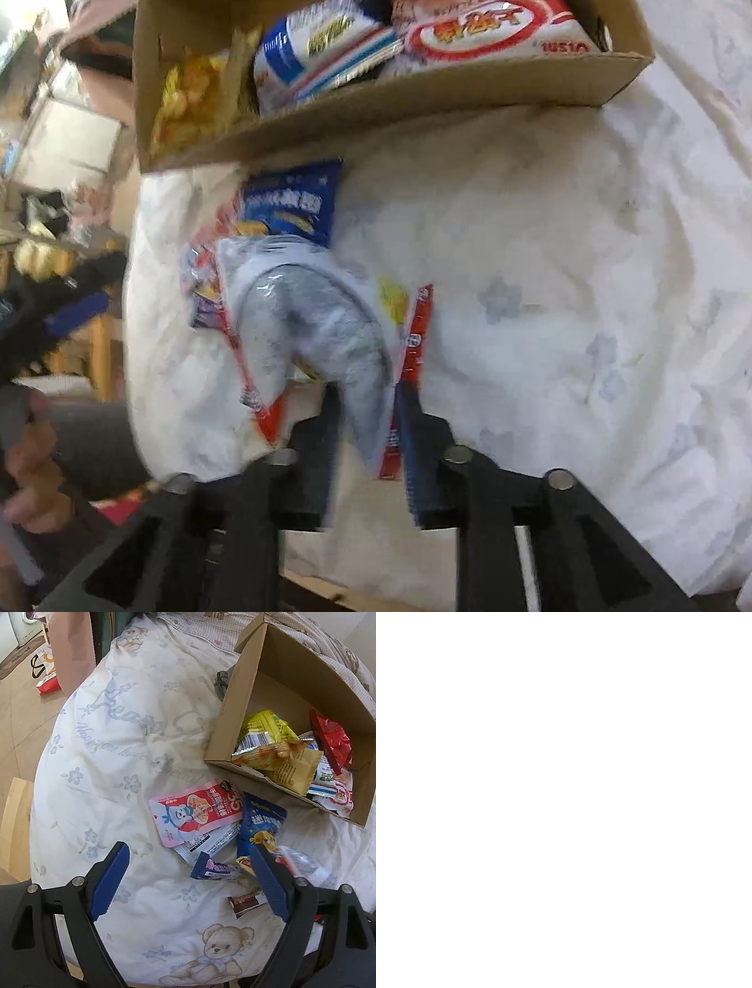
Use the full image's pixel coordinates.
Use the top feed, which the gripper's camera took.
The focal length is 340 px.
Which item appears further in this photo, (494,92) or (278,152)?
(278,152)

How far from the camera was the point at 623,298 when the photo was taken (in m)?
0.122

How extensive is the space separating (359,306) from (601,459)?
0.424ft

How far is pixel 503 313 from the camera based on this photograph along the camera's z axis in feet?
0.489

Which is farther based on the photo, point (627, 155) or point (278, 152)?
point (278, 152)

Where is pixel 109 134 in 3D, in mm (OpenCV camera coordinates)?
(-2033, -1322, 1734)

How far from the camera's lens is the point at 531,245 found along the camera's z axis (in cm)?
14.6

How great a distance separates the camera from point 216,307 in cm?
20.6

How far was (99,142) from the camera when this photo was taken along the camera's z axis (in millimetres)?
1667

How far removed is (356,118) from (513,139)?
85mm

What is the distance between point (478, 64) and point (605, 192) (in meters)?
0.091

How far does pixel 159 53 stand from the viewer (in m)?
0.161

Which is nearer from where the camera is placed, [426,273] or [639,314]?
[639,314]

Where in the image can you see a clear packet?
(315,325)

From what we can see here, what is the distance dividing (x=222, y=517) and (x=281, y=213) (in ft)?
0.506

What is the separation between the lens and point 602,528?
0.160 ft

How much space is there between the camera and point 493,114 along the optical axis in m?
0.159

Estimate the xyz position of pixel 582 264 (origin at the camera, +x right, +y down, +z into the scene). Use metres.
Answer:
(0.095, -0.019, 0.134)
